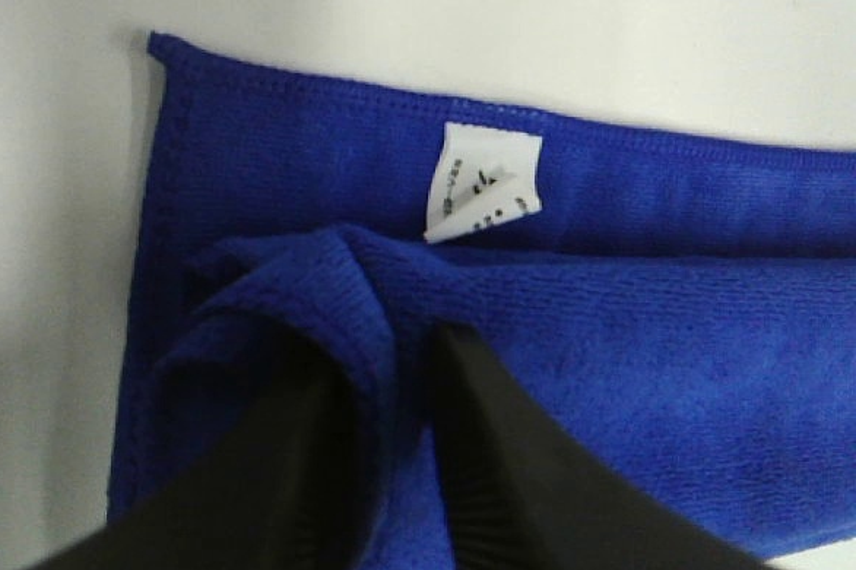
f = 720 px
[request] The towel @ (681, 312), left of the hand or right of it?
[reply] right
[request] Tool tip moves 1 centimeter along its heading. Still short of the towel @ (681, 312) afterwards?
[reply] yes
